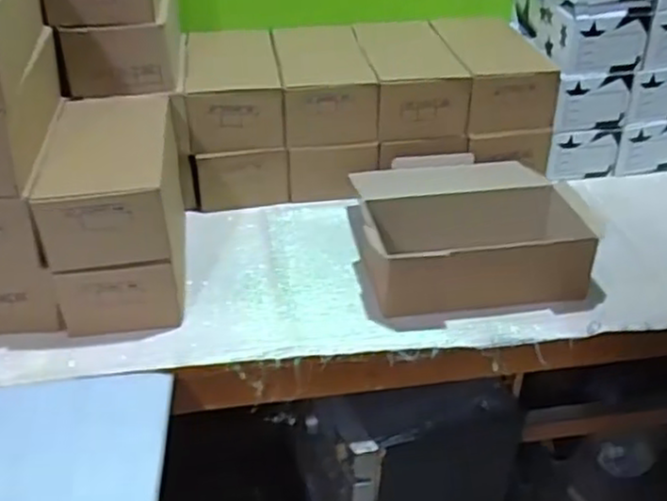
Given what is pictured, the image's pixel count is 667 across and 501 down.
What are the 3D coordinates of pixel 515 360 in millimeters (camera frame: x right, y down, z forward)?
(229, 138, 897)

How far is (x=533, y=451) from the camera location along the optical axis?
127.6 centimetres

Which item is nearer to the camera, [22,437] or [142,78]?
[22,437]

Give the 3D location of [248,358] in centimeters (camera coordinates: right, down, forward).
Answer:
(-10.2, 12.9, 85.1)

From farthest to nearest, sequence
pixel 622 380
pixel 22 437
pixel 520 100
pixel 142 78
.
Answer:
pixel 622 380
pixel 520 100
pixel 142 78
pixel 22 437

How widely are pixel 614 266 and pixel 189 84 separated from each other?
2.164 feet

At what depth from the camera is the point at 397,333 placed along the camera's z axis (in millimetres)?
891

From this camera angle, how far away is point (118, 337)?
875 millimetres

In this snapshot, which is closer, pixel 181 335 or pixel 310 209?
pixel 181 335

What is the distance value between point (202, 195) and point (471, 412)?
20.57 inches

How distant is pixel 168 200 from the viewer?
1075mm

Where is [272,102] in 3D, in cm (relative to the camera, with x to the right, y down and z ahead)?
(-8.9, -21.8, 104.7)

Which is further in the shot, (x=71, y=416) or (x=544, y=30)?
(x=544, y=30)

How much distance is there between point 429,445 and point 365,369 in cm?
17.2

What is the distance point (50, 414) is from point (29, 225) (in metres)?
0.210

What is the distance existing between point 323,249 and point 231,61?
0.341 meters

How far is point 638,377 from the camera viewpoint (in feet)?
4.276

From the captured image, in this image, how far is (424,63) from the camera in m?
1.086

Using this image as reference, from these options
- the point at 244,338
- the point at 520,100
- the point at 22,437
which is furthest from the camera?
the point at 520,100

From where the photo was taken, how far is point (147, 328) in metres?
0.888

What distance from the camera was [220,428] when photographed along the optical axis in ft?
3.951

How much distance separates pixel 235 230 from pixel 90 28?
34.2 cm

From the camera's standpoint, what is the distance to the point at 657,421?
49.44 inches
